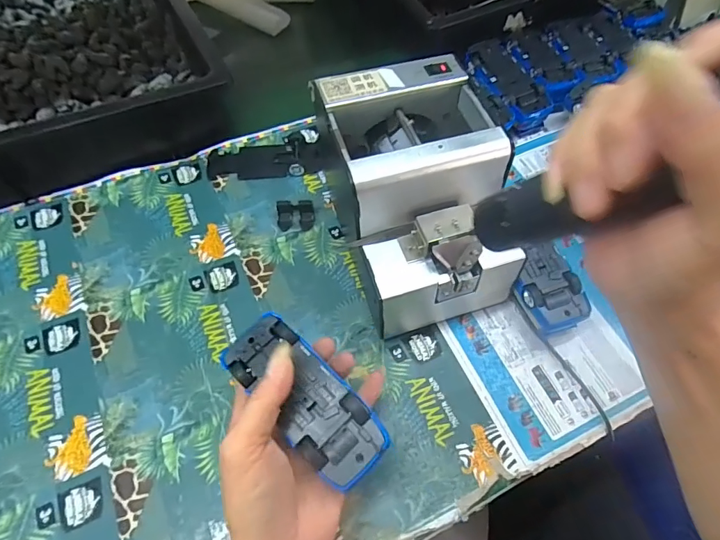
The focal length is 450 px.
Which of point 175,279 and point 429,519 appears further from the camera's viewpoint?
point 175,279

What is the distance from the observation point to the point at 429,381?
380mm

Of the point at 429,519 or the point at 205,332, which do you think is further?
the point at 205,332

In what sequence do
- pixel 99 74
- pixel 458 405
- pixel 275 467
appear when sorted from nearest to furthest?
pixel 275 467, pixel 458 405, pixel 99 74

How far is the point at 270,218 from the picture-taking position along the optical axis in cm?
48.1

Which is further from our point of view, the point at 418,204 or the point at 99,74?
the point at 99,74

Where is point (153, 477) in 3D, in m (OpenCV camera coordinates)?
(-0.155, 0.157, 0.358)

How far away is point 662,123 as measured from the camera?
0.125 metres

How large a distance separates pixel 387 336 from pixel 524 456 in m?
0.148

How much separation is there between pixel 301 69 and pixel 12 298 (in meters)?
0.570

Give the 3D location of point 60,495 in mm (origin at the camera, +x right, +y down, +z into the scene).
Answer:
(-219, 166, 355)

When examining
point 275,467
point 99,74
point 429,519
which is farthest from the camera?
point 99,74

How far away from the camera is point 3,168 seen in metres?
0.457

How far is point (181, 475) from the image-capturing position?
35.6 cm

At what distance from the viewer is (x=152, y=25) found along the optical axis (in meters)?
0.584

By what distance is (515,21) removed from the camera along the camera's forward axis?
0.587 metres

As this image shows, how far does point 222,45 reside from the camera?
75.6 cm

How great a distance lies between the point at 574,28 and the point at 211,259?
0.554 metres

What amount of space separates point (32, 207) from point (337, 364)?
1.266 ft

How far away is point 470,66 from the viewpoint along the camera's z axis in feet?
1.788

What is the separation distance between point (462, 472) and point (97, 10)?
2.238 ft

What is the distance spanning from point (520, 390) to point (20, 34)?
67.4 cm

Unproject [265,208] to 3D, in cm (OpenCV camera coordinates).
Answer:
(-9.9, -6.5, 48.8)
